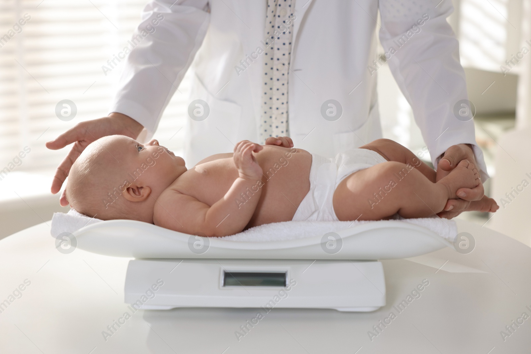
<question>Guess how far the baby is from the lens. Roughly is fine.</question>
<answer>95 centimeters</answer>
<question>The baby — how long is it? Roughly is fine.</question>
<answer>63 centimeters</answer>
